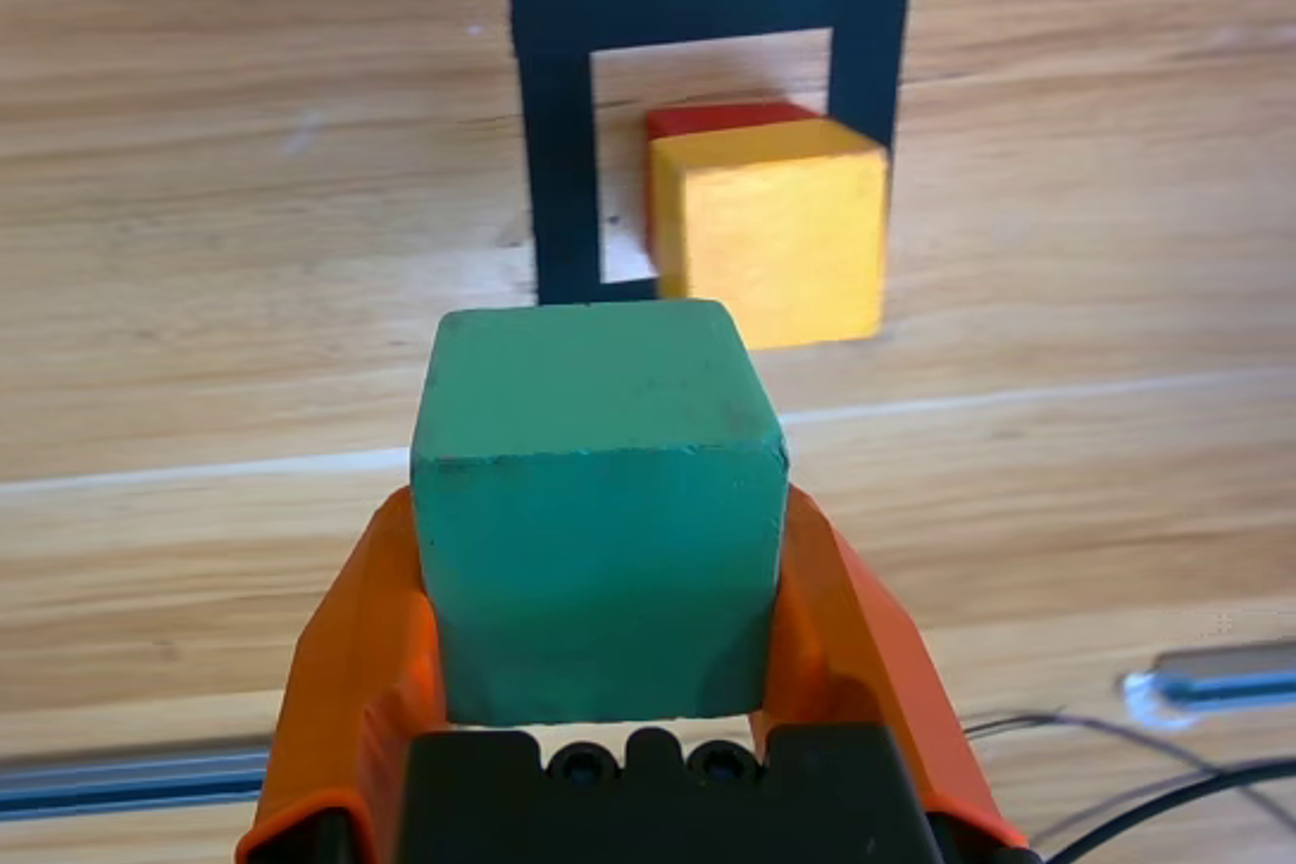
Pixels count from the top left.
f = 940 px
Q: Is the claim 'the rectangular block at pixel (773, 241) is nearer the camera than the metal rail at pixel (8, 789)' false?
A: no
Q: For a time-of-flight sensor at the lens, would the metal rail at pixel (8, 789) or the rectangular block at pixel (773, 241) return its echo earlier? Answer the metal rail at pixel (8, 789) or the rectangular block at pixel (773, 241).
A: the rectangular block
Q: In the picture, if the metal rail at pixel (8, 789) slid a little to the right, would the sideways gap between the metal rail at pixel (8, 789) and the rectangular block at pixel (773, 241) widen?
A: no
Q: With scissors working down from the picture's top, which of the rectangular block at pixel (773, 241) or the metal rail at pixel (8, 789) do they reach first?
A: the rectangular block
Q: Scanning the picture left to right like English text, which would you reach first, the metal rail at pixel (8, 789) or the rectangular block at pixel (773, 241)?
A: the metal rail
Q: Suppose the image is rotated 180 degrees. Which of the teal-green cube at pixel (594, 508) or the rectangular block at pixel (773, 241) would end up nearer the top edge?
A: the teal-green cube
